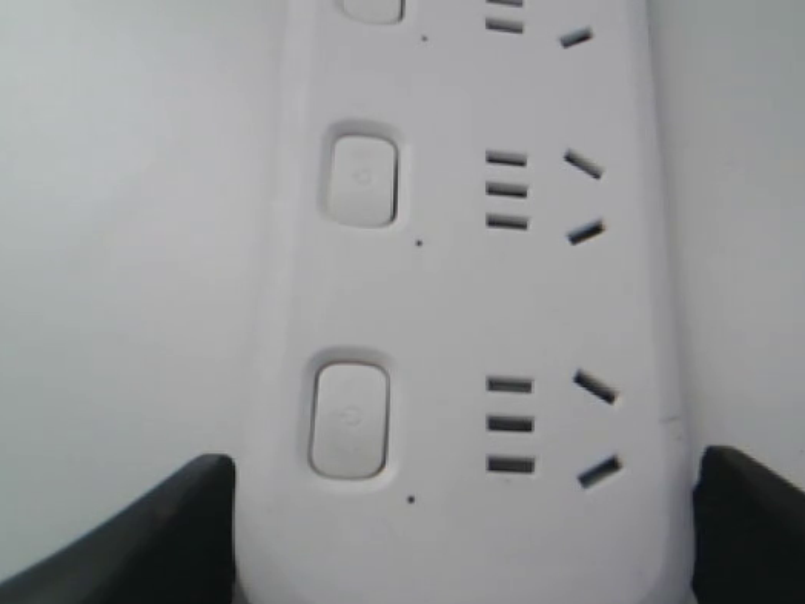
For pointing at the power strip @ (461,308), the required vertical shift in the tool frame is up.
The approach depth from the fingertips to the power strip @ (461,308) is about 17 mm.
